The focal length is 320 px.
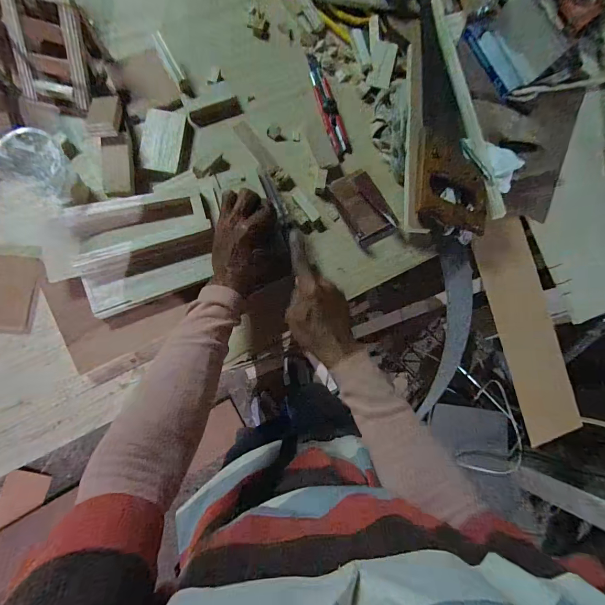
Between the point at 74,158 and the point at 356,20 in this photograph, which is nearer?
the point at 74,158

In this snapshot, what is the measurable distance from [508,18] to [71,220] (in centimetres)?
75.9

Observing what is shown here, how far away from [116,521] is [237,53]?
0.63 m

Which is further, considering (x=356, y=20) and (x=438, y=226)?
(x=356, y=20)

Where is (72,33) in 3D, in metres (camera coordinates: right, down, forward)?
(-0.300, -0.350, 0.423)

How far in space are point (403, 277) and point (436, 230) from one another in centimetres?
8.6

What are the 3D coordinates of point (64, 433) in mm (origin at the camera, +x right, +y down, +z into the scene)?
(-310, 170, 423)

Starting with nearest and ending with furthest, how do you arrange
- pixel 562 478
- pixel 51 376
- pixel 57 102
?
pixel 51 376 < pixel 57 102 < pixel 562 478

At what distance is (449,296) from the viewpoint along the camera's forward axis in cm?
54.6

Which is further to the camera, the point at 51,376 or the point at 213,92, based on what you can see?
the point at 213,92

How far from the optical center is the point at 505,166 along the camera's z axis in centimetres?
49.9

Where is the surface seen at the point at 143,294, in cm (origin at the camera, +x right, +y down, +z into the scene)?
(-20.7, -1.0, 42.5)

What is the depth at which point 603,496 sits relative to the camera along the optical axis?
27.86 inches

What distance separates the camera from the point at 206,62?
1.672 ft

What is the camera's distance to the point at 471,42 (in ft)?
1.81

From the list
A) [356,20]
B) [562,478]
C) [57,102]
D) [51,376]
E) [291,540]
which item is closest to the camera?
[291,540]

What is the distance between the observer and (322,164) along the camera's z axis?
1.674 feet

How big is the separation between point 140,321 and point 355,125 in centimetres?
45.1

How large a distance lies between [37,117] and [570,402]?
952 mm

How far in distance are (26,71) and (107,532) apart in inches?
23.10

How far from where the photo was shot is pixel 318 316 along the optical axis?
0.37m

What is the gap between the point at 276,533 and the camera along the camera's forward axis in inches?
10.34

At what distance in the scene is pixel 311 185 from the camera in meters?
0.51
